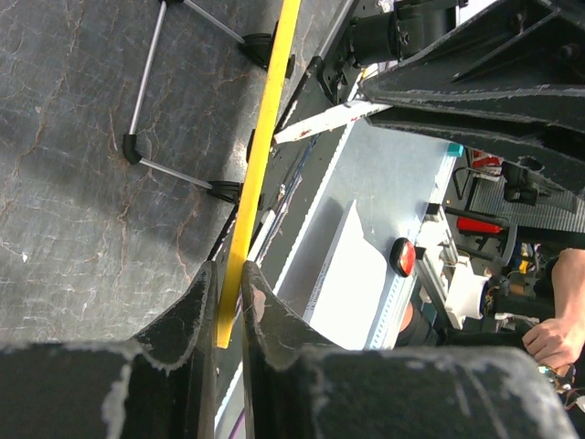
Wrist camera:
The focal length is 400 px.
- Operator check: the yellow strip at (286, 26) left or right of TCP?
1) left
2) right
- 2
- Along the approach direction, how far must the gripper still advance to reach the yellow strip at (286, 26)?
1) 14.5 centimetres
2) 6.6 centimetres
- 2
